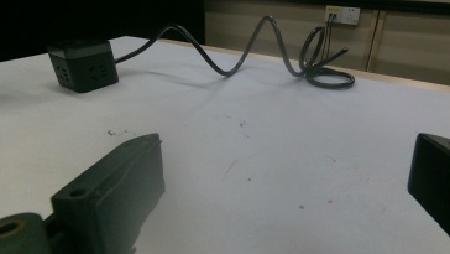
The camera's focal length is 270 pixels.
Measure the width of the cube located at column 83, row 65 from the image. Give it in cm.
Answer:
approx. 8 cm
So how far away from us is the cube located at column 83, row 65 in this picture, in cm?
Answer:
approx. 33 cm
